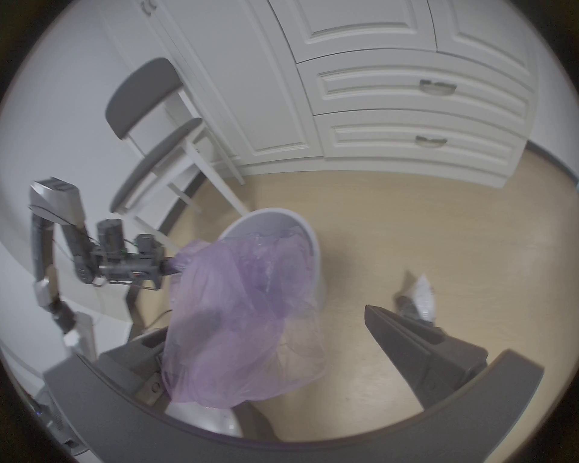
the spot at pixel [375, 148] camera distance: 48 cm
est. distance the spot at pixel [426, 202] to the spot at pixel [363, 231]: 26 cm
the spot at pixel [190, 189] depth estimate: 103 cm
